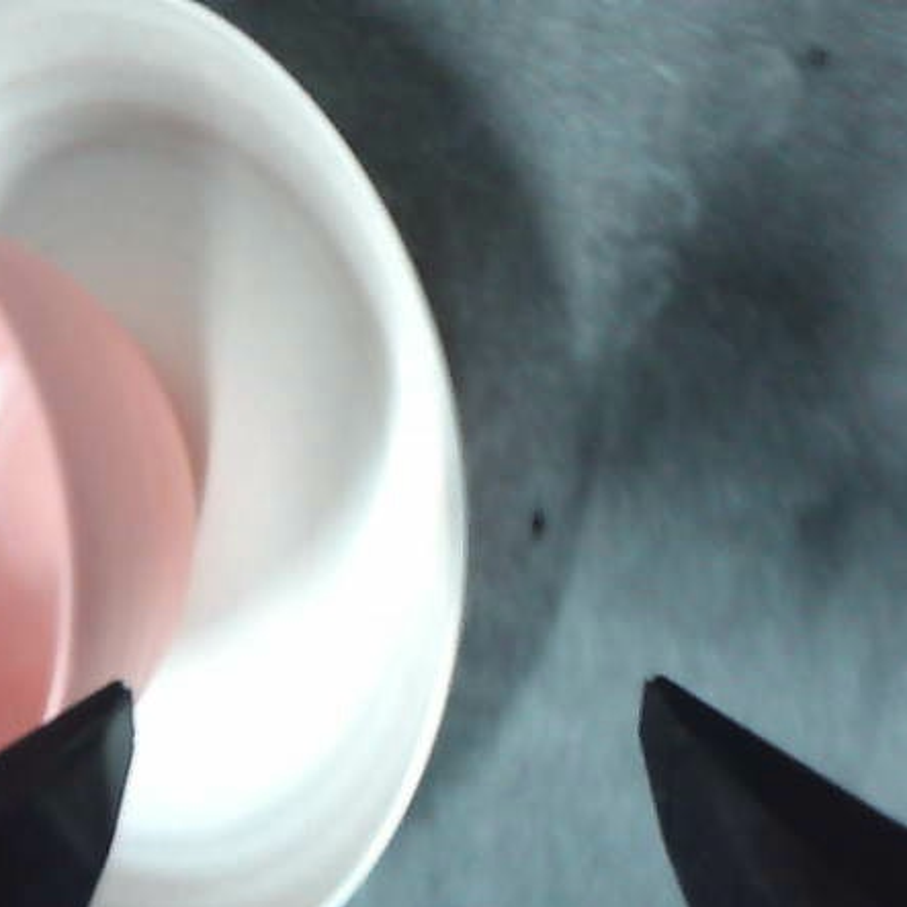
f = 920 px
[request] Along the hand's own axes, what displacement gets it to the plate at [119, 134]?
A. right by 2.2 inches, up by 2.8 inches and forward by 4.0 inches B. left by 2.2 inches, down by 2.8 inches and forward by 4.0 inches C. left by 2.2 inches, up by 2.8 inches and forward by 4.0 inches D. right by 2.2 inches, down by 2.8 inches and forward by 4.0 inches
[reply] C
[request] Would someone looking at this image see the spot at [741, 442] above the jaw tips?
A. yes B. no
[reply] A
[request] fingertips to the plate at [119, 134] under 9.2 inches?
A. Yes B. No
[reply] A
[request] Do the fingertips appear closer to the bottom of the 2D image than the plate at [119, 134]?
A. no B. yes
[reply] B
